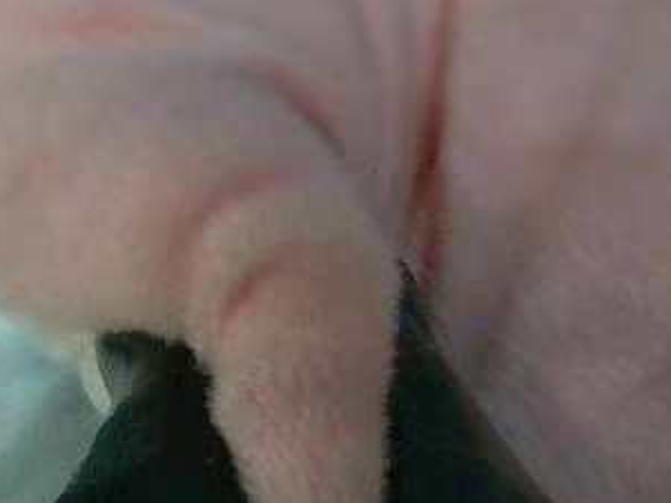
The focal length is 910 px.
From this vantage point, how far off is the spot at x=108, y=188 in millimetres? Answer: 65 mm.
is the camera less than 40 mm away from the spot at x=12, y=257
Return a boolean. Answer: False
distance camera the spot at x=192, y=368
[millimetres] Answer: 63 mm.
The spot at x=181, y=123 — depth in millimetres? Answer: 67 mm.
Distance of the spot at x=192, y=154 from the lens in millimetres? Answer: 65 mm.
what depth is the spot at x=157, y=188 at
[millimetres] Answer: 63 mm.
